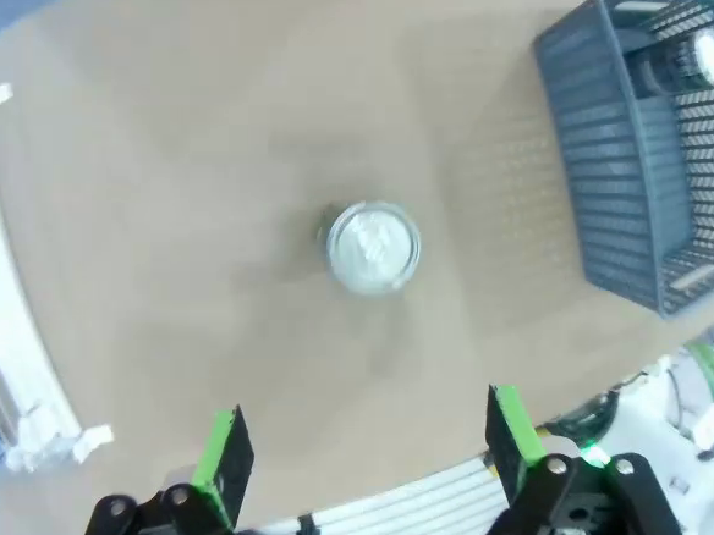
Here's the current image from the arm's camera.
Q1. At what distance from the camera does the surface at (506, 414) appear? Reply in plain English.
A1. Estimated at 12.0 cm.

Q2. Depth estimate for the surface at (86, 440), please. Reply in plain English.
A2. About 36.6 cm from the camera.

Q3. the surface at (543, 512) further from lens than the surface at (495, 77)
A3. no

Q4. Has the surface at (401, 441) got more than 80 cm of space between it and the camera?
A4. no

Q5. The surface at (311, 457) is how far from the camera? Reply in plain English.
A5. 42.1 cm, roughly.

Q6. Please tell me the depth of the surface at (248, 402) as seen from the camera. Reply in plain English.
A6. The depth is 40.0 cm.

